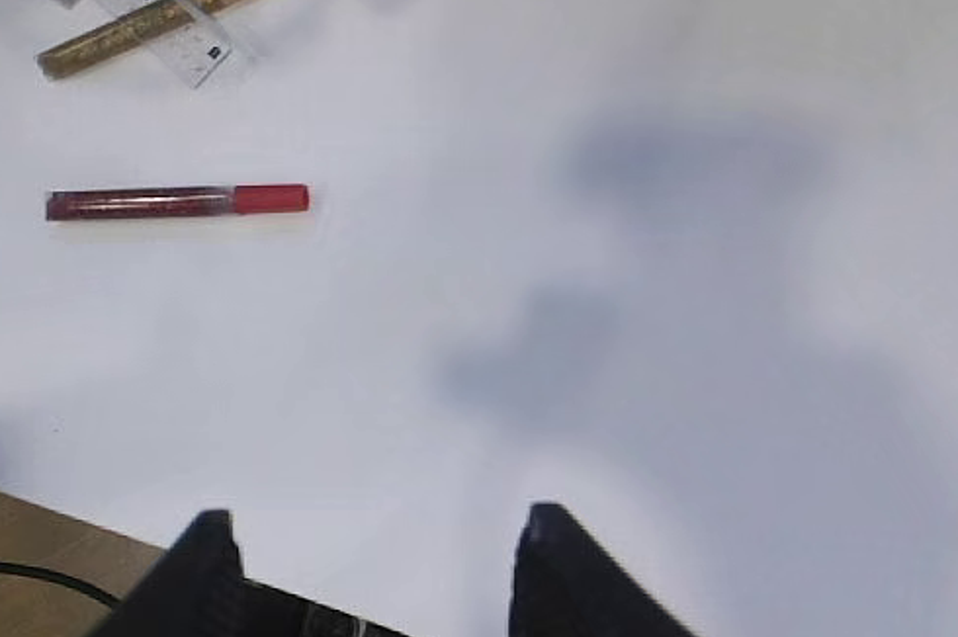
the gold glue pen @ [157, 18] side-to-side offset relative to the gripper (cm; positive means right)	-9.7
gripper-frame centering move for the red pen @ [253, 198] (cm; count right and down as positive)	(-4.8, 5.1)
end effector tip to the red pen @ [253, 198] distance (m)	0.330
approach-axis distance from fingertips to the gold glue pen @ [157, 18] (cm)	39.2
